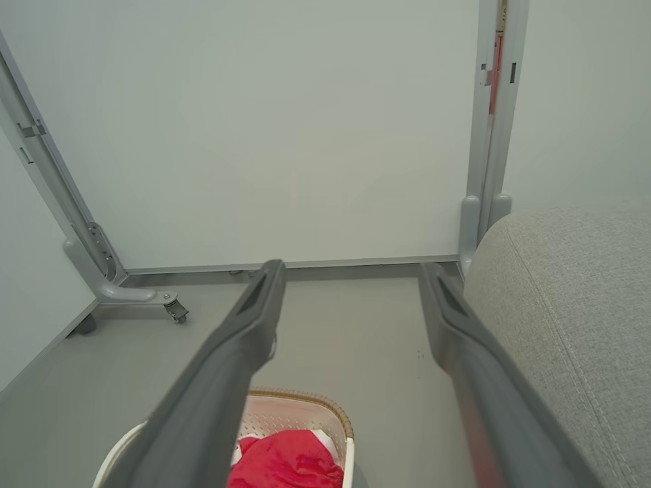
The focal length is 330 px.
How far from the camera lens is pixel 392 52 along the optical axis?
1.986 feet

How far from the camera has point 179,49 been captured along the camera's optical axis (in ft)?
2.135

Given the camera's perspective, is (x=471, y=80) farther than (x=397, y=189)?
No

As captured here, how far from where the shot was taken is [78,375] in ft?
2.511

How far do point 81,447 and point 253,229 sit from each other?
0.547 m

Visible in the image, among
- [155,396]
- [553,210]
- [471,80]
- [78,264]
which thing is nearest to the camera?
[553,210]

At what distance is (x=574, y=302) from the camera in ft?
0.948

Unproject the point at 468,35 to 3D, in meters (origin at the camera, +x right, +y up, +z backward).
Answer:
(0.257, 0.373, -0.574)

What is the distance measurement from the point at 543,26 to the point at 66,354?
1.252 meters

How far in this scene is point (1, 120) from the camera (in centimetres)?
64.3

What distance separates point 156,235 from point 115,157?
21.5cm

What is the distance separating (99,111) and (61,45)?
0.138 m

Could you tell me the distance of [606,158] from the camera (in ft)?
2.101

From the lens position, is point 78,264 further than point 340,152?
Yes

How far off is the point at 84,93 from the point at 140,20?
214mm

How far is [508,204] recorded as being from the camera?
0.713 meters

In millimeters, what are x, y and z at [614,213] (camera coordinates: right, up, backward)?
(344, 37, -373)

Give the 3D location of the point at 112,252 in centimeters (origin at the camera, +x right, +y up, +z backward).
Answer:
(-59.3, -2.4, -94.0)

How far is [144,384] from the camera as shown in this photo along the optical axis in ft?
2.343

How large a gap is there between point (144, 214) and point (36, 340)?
13.97 inches

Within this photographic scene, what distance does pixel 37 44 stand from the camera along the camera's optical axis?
67.5 centimetres

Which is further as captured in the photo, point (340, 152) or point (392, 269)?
point (392, 269)

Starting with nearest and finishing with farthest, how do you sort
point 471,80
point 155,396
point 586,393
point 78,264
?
1. point 586,393
2. point 471,80
3. point 155,396
4. point 78,264
